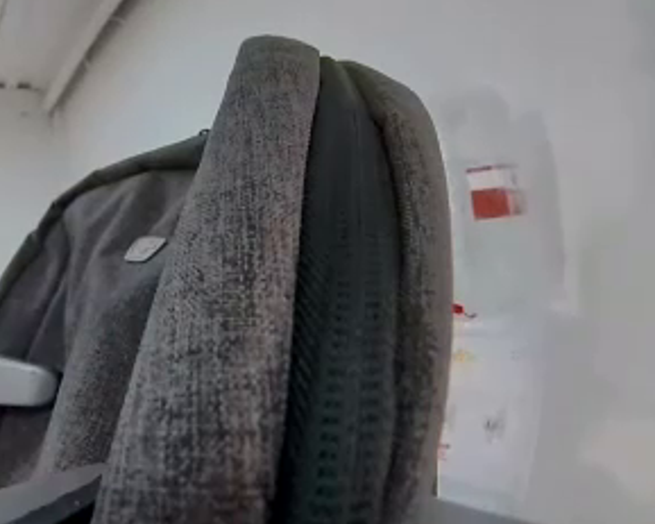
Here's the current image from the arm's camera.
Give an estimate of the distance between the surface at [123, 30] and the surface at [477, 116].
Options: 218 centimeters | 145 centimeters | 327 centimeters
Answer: 218 centimeters
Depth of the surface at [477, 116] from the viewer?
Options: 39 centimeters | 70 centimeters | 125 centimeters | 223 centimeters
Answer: 70 centimeters
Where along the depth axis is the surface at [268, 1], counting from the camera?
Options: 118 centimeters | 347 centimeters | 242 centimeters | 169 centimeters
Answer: 118 centimeters
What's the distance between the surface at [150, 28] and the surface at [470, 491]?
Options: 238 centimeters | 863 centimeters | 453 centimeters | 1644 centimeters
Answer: 238 centimeters
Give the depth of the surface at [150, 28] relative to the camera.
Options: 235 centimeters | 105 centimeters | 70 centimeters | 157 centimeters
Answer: 157 centimeters
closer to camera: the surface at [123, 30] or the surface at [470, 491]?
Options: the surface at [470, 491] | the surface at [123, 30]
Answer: the surface at [470, 491]
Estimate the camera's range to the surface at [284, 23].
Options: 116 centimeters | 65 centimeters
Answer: 116 centimeters
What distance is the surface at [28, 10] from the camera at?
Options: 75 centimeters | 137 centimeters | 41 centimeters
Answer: 137 centimeters
